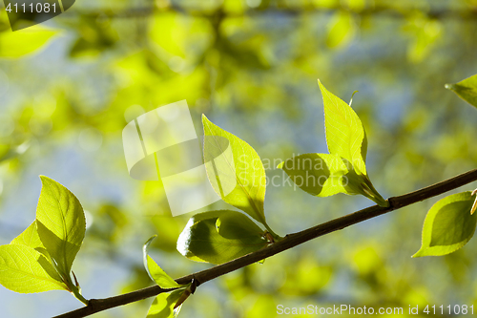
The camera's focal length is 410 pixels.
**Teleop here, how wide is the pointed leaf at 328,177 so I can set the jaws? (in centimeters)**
1.5 centimeters

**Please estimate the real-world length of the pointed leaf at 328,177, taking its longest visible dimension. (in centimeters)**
4.0 centimeters

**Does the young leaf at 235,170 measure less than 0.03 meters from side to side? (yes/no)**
yes

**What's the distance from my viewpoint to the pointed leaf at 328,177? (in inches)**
5.8 inches

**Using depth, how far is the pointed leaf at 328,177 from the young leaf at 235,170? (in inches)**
1.3 inches

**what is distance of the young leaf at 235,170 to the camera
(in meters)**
0.145 meters

